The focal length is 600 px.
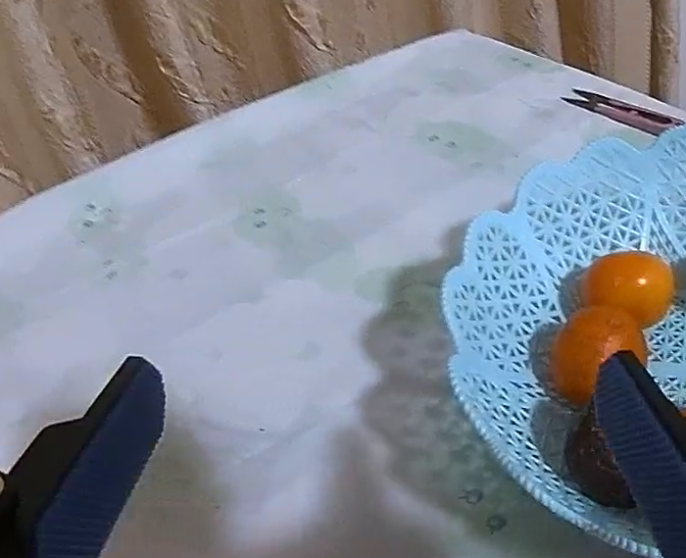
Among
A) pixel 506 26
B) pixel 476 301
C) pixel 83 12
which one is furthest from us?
pixel 506 26

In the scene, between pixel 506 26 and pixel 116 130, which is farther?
pixel 506 26

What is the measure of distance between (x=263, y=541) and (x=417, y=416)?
0.082 metres

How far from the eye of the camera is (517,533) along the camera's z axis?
19.6cm

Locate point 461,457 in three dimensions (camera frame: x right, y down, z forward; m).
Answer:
(0.045, 0.071, 0.227)

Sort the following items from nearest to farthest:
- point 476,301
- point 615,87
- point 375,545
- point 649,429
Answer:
1. point 649,429
2. point 375,545
3. point 476,301
4. point 615,87

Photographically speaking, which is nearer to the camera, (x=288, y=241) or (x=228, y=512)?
(x=228, y=512)

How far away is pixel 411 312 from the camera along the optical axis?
11.55 inches

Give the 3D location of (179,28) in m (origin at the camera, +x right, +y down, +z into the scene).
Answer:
(-0.173, -0.254, 0.572)

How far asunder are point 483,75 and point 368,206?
0.609 ft

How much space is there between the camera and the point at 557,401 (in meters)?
0.221

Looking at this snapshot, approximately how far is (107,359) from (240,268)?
95 millimetres

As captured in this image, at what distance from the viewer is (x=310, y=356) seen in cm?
28.7

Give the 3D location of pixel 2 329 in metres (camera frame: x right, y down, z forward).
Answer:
(-0.227, 0.040, 0.358)

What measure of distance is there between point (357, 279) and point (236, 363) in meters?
0.078

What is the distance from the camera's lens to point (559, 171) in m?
0.260

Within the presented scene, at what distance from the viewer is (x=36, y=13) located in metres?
0.488

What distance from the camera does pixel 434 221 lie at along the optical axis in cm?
34.2

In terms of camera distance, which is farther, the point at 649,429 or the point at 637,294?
the point at 637,294

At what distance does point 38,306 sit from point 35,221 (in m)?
0.100

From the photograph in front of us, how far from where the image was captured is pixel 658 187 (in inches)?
10.30

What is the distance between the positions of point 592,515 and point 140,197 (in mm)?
385

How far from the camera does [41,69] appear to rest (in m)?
0.520
